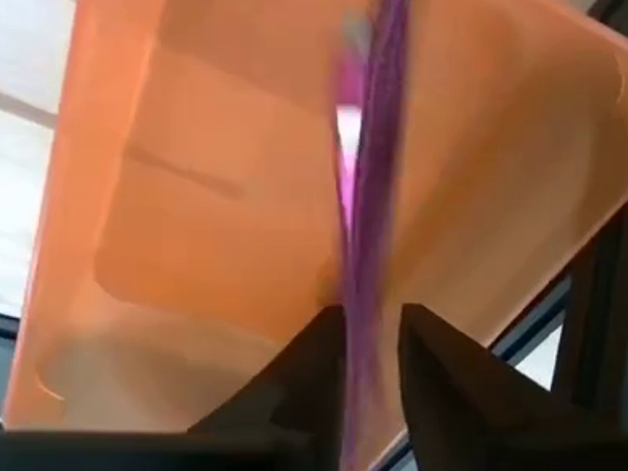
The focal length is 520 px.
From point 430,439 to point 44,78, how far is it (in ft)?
0.591

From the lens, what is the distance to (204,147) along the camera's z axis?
193 millimetres

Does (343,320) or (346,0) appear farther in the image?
(346,0)

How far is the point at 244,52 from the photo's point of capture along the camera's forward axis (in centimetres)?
17.3

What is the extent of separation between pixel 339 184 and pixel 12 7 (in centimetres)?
12.7

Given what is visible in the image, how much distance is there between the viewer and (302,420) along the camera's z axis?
6.0cm

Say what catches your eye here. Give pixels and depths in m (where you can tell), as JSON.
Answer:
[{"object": "thin purple cable", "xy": [376, 123]}, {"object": "orange bin", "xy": [204, 252], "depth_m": 0.221}]

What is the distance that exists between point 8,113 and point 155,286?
90 millimetres

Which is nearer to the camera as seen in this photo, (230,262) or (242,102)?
(242,102)

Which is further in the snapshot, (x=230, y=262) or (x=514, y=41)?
(x=230, y=262)

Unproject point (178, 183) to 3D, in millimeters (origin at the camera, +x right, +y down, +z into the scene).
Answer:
(-53, -20, 204)

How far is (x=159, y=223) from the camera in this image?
215 millimetres

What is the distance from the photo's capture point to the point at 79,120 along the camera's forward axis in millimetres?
183

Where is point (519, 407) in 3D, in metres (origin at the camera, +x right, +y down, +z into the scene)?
(0.025, 0.021, 0.063)

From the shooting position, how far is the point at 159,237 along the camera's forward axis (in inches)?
8.67

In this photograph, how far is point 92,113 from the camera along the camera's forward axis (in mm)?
180

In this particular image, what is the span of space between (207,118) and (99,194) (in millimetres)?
53

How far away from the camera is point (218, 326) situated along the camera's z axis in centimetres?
24.5
